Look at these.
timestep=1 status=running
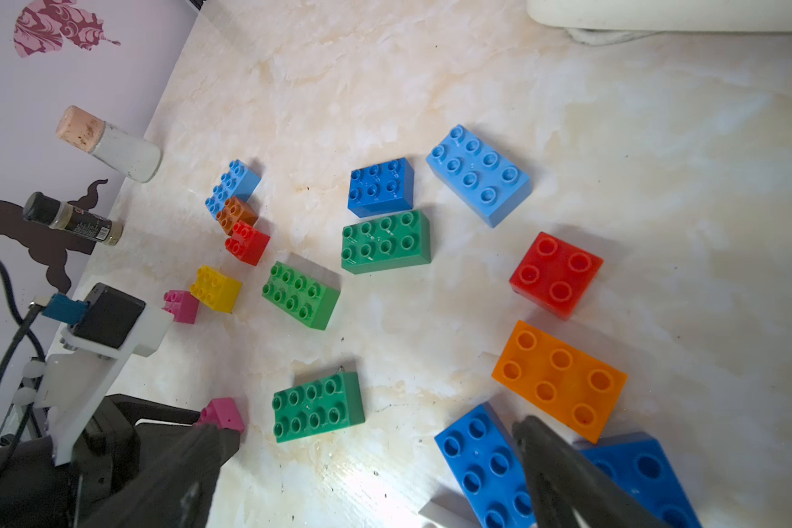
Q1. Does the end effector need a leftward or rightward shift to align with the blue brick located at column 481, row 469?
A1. Right

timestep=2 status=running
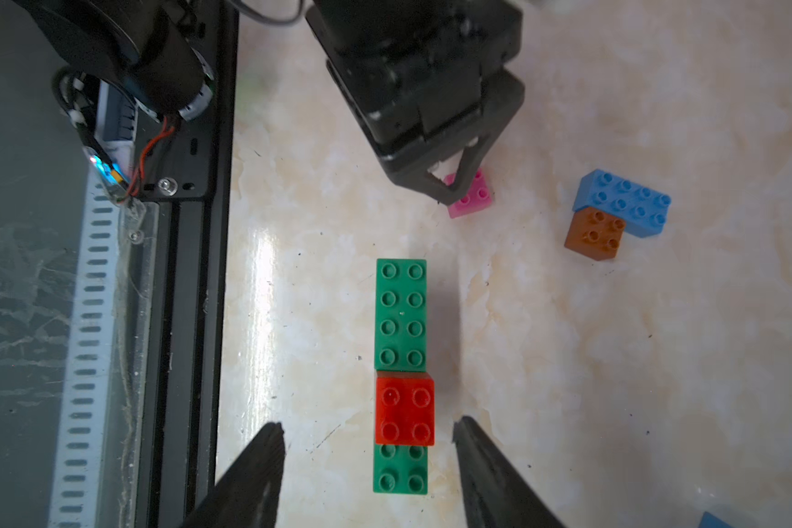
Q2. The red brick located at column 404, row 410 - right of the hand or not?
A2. Yes

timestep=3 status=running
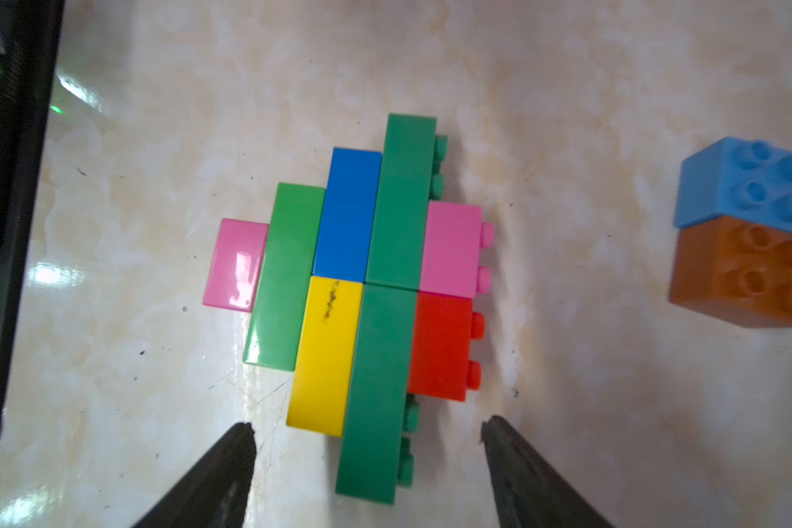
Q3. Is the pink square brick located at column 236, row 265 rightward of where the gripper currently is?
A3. No

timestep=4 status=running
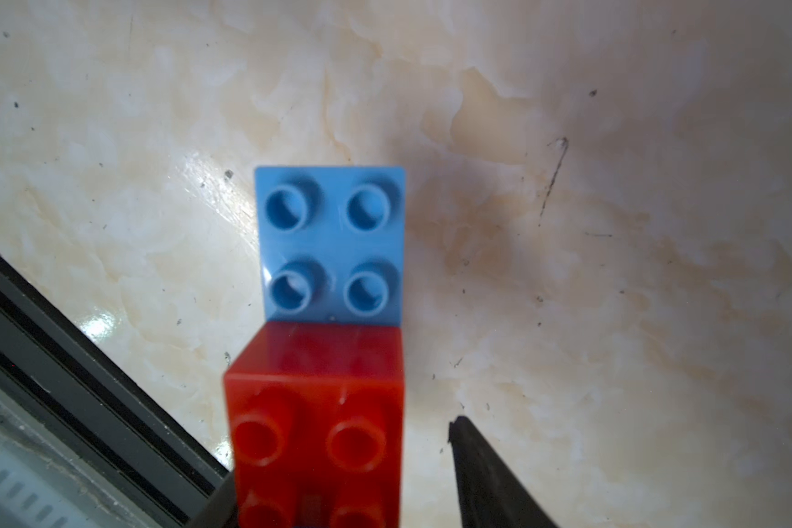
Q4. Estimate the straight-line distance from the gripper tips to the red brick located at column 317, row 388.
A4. Approximately 52 mm

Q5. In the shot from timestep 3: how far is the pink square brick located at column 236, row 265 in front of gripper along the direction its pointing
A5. Approximately 38 mm

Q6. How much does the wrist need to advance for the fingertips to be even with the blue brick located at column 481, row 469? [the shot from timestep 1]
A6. Approximately 33 mm

